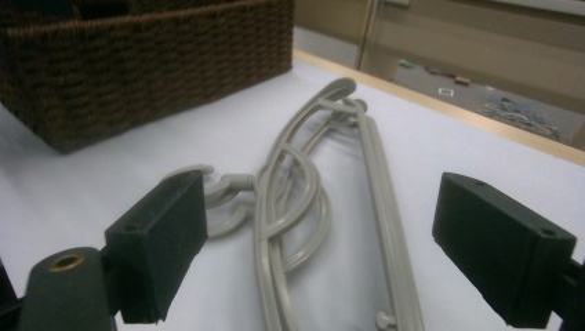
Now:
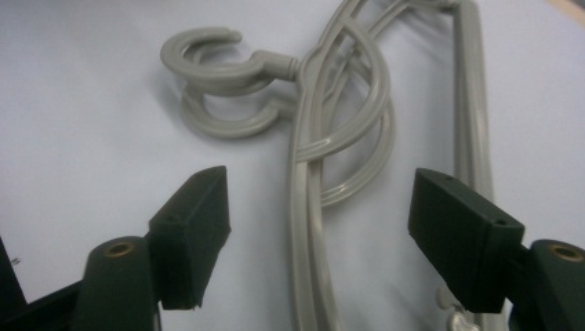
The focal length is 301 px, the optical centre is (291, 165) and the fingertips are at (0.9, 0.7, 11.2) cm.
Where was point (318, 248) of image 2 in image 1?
[283, 298]
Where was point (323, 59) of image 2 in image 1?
[271, 172]
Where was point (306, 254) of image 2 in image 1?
[274, 303]
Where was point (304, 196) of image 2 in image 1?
[268, 264]
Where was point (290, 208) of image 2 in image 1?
[258, 274]
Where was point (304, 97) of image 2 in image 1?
[259, 197]
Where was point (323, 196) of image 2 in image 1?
[284, 264]
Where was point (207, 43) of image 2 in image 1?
[189, 176]
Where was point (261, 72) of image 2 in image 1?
[228, 187]
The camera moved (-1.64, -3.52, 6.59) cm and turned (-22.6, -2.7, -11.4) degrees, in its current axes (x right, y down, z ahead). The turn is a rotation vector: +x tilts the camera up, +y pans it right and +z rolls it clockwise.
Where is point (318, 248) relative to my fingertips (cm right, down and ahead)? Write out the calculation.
Match in image 1: (283, 298)
Lens distortion: small
With the camera's turn undone = (283, 298) rotated by (22.6, 2.7, 11.4) degrees = (285, 170)
Shift in y = 170 − 248 = -78 px
Pixels from centre = 170 − 165 = 5 px
Depth = (focal length × move down − pixels from centre × move ahead) ÷ shift = (301 × (-3.52) − 5 × 6.59) ÷ (-78) = (-1059.52 − 32.95) ÷ (-78) = -1092.47 ÷ (-78) = 14.0 cm
Right of the camera = (x − centre x) × depth ÷ focal length = (318 − 291) × 14.0 ÷ 301 = 1.3 cm
Down from the camera = (y − centre y) × depth ÷ focal length = (248 − 165) × 14.0 ÷ 301 = 3.9 cm
Offset = (right, down, depth) − fingertips = (1.3, 3.9, 14.0) − (0.9, 0.7, 11.2) = (0.4, 3.2, 2.8) cm
If I closed now, would that point be between the fingertips? no
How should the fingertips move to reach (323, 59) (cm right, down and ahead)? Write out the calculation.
Match in image 1: (271, 172)
Lens distortion: small
With the camera's turn undone = (271, 172) rotated by (22.6, 2.7, 11.4) degrees = (296, 46)
Shift in x = 296 − 323 = -27 px
Pixels from centre = 296 − 291 = 5 px
Depth = (focal length × move right − pixels from centre × move ahead) ÷ shift = (301 × (-1.64) − 5 × 6.59) ÷ (-27) = (-493.64 − 32.95) ÷ (-27) = -526.59 ÷ (-27) = 19.5 cm
Right of the camera = (x − centre x) × depth ÷ focal length = (323 − 291) × 19.5 ÷ 301 = 2.1 cm
Down from the camera = (y − centre y) × depth ÷ focal length = (59 − 165) × 19.5 ÷ 301 = -6.9 cm
Offset = (right, down, depth) − fingertips = (2.1, -6.9, 19.5) − (0.9, 0.7, 11.2) = (1.2, -7.6, 8.3) cm
If I closed now, would that point be between the fingertips? no
